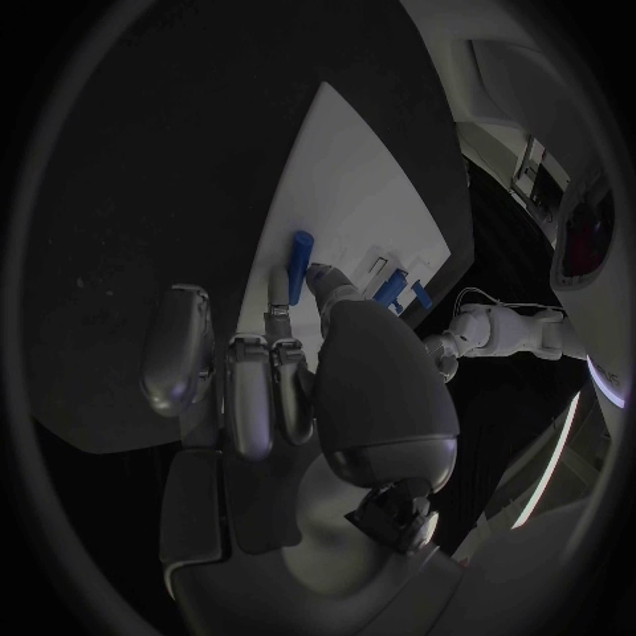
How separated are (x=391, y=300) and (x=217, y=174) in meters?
0.203

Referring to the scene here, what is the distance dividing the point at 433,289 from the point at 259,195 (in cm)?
49.9

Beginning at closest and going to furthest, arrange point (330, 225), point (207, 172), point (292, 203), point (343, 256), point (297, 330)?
point (207, 172) < point (292, 203) < point (330, 225) < point (343, 256) < point (297, 330)

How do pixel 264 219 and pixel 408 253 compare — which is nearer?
pixel 264 219

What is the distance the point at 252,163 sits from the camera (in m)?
0.081

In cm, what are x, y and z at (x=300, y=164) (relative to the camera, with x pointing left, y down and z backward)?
(0.8, -7.4, -9.2)

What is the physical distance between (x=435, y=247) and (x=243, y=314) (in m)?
0.304

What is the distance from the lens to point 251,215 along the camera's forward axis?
10.2cm

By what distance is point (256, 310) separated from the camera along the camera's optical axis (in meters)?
0.158

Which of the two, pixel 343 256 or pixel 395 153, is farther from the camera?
pixel 343 256

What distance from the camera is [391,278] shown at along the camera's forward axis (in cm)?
19.8

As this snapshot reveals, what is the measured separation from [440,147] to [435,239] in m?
0.138

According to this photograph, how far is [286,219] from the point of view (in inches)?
4.51

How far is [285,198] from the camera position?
10.4 cm

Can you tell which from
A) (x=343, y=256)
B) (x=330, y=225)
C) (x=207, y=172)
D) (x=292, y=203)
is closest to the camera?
(x=207, y=172)

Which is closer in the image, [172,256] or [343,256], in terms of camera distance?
[172,256]

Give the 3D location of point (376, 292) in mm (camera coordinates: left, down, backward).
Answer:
(-79, -25, -215)

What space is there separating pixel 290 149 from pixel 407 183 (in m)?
0.118

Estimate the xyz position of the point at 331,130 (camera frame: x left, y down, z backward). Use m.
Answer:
(-0.011, -0.090, -0.085)

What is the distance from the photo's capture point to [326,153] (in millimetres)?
94

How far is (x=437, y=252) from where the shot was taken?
27.3 cm

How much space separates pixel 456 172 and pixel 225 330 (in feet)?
1.025

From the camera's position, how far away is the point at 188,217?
0.081 m
